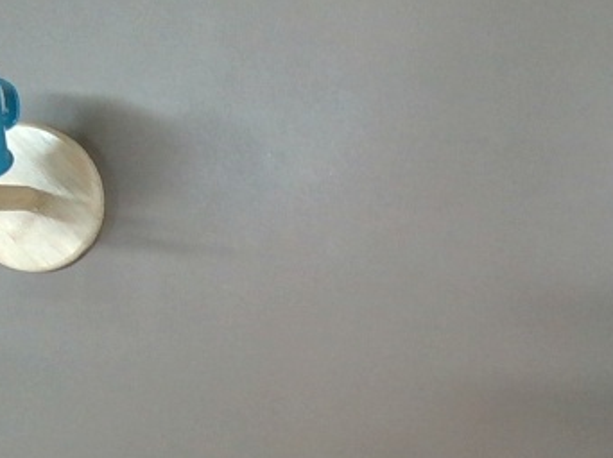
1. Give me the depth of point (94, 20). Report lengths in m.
~0.650 meters
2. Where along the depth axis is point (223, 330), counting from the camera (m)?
~0.642 meters
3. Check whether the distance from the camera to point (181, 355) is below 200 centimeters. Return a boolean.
True
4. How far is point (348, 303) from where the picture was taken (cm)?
~62.3 centimeters
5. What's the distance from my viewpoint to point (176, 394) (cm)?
~65.1 centimeters
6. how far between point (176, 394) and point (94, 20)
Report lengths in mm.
~338 millimeters
